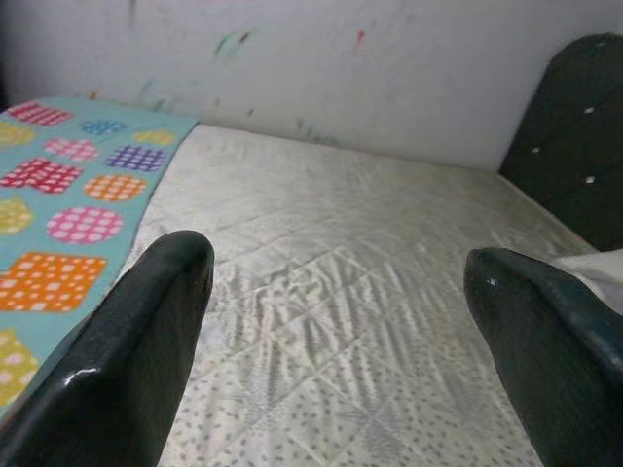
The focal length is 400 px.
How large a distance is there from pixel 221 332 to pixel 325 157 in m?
0.885

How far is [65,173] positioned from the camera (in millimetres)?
898

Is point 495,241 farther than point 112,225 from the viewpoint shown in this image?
Yes

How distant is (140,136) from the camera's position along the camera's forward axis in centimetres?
115.8

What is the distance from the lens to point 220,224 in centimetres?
86.4

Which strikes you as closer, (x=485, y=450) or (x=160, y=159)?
(x=485, y=450)

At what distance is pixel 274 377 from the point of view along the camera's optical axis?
1.811ft

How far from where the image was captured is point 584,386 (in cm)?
6.2

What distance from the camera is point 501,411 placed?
585 millimetres

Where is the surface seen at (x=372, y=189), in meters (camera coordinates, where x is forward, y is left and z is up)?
(1.215, -0.171, 0.133)

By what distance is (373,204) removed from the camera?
3.662 ft

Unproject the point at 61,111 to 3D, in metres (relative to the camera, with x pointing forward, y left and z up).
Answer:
(1.175, 0.757, 0.361)

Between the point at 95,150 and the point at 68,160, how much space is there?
87 mm

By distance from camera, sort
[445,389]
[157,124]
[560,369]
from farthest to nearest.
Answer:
1. [157,124]
2. [445,389]
3. [560,369]

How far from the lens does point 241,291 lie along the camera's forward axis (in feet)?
2.275

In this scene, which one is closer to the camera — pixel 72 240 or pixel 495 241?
pixel 72 240

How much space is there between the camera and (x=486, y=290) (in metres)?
0.091

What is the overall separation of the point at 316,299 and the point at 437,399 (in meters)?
0.255

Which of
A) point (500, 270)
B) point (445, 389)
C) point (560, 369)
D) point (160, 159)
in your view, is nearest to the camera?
point (560, 369)

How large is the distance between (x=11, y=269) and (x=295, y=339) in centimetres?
46.3

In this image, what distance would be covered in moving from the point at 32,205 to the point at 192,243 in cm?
87.1

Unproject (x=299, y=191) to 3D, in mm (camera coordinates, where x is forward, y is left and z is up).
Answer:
(1089, 46, 114)

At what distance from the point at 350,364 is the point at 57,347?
576 mm
